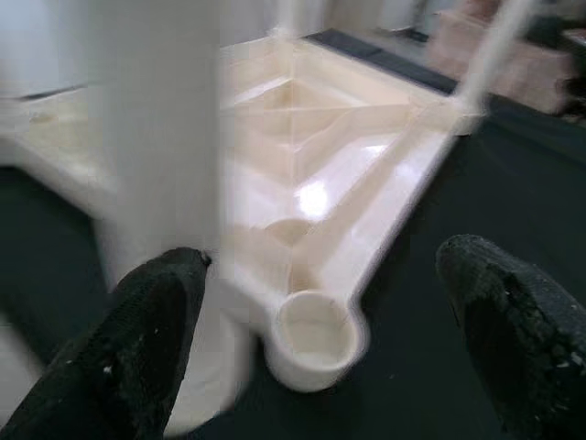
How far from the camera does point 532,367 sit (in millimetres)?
64

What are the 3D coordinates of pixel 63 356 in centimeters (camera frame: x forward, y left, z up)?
(6.1, 3.8, -2.3)

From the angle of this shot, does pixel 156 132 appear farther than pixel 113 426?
Yes

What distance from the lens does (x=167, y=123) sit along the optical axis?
85 millimetres

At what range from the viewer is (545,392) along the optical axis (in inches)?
2.39

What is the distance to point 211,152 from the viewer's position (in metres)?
0.091

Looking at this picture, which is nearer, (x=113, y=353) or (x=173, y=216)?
(x=113, y=353)

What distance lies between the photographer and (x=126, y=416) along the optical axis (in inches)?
2.48

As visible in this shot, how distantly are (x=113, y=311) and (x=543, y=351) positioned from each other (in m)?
0.075

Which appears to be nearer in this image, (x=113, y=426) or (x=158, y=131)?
(x=113, y=426)

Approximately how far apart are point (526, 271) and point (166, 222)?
84 millimetres

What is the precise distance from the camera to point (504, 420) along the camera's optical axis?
0.072m

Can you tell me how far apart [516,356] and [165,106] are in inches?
3.43

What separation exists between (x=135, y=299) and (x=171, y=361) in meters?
0.018

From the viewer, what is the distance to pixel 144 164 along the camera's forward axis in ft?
0.297

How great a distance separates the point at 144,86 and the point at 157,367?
0.058 meters

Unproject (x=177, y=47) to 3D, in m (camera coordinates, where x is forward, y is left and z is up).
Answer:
(0.076, 0.024, 0.035)

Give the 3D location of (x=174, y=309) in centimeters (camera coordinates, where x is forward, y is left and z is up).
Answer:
(8.0, 2.5, -2.0)

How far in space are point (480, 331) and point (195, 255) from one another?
0.068m

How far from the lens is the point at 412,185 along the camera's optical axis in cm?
30.8

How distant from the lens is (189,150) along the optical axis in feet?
0.293
